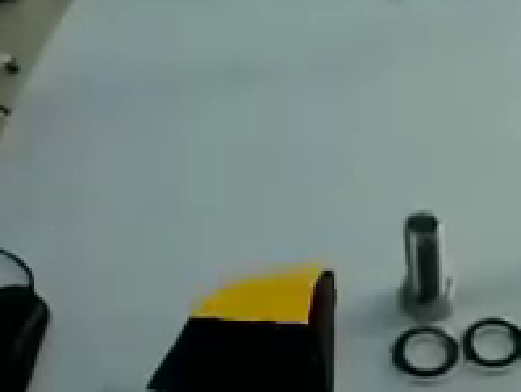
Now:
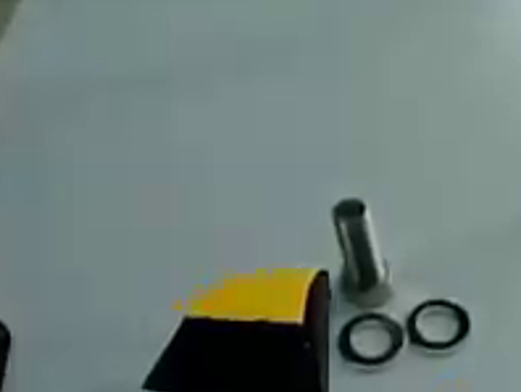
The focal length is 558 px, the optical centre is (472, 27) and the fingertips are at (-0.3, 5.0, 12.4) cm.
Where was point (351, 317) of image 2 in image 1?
[407, 329]
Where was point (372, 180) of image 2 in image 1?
[430, 192]
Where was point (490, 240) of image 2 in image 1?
out of view
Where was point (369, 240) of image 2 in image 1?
[438, 256]
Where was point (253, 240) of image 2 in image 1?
[300, 238]
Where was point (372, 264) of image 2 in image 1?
[436, 279]
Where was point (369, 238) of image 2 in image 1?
[439, 253]
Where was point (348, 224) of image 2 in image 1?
[419, 239]
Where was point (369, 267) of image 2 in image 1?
[433, 281]
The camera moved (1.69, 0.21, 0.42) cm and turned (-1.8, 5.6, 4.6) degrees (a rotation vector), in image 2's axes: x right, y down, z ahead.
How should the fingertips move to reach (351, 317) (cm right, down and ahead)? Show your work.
In image 1: (407, 329)
Lens distortion: too large to triangulate
Depth by eye ≈ 27.5 cm
Right of the camera ≈ -6.7 cm
Down from the camera ≈ 16.1 cm
Offset = (right, down, depth) - fingertips = (-6.7, 16.1, 27.5) - (-0.3, 5.0, 12.4) = (-6.4, 11.1, 15.1) cm
Between the fingers? no
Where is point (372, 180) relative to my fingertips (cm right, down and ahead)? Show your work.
In image 1: (430, 192)
Lens distortion: too large to triangulate
Depth by eye ≈ 37.4 cm
Right of the camera ≈ -7.0 cm
Down from the camera ≈ 10.6 cm
Offset = (right, down, depth) - fingertips = (-7.0, 10.6, 37.4) - (-0.3, 5.0, 12.4) = (-6.7, 5.6, 25.0) cm
Between the fingers? no
